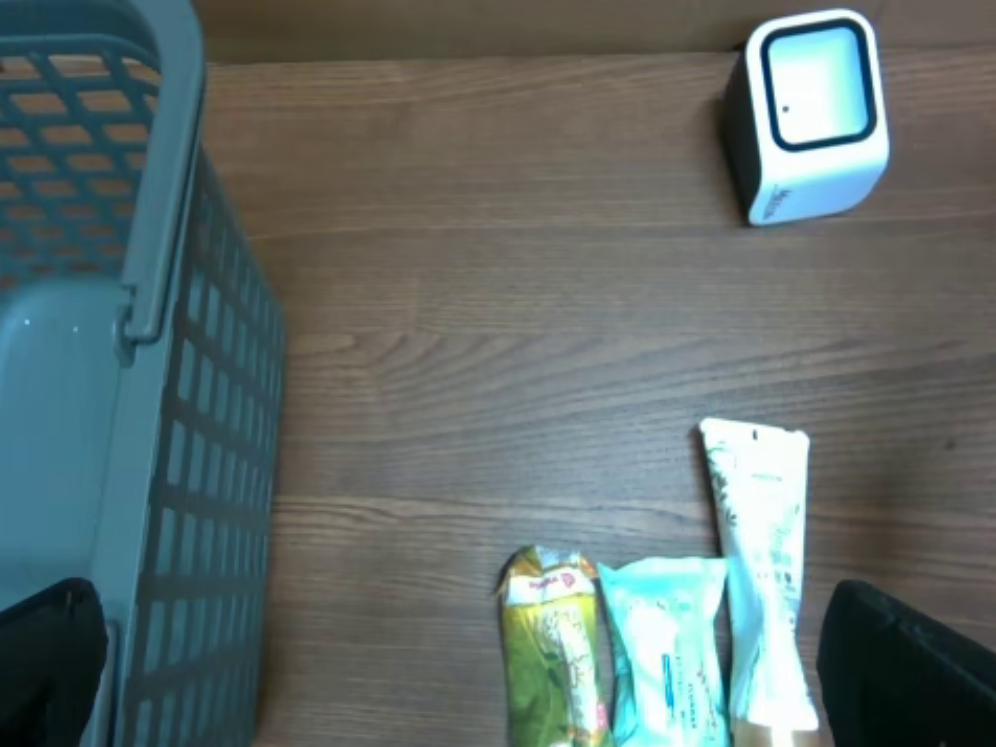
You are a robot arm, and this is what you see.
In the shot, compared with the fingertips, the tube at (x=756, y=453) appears higher.
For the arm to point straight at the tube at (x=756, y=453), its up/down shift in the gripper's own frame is 17.2 cm down.
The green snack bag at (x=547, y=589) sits 34.4 cm from the gripper's fingertips.
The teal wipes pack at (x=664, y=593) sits 37.3 cm from the gripper's fingertips.
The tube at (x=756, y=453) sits 41.3 cm from the gripper's fingertips.
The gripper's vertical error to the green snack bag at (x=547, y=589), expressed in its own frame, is 22.9 cm down.
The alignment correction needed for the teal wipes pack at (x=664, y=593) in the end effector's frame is 13.4 cm right and 23.8 cm down.
